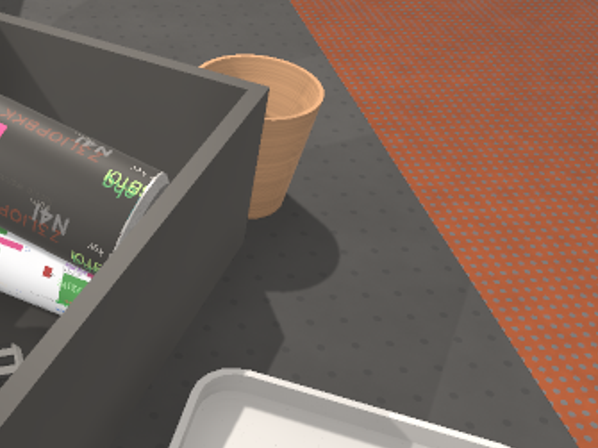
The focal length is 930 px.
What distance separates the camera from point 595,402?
152.4 centimetres

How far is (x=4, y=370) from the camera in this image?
481 mm

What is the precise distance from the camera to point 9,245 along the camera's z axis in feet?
1.69

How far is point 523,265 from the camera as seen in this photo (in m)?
1.77

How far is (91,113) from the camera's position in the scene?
0.60 meters

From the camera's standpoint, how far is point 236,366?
1.775 ft

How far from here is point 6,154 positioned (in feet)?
1.50

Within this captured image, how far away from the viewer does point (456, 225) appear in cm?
183.6

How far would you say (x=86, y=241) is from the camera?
460mm
